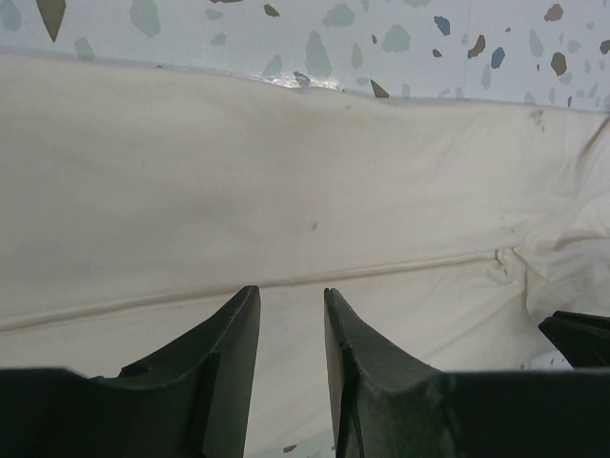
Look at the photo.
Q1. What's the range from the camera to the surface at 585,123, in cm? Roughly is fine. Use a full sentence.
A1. From where the picture was taken, the surface at 585,123 is about 33 cm away.

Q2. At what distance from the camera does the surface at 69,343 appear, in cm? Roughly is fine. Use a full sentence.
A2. The surface at 69,343 has a depth from the camera of 19 cm.

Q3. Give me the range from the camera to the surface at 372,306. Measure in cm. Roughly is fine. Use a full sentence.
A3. From where the picture was taken, the surface at 372,306 is about 28 cm away.

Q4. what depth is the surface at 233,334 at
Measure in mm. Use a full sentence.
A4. Along the camera's viewing axis, the surface at 233,334 is 95 mm out.

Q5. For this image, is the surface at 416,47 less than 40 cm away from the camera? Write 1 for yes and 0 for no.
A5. 1

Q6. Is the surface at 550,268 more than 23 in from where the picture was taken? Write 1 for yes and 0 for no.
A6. 0

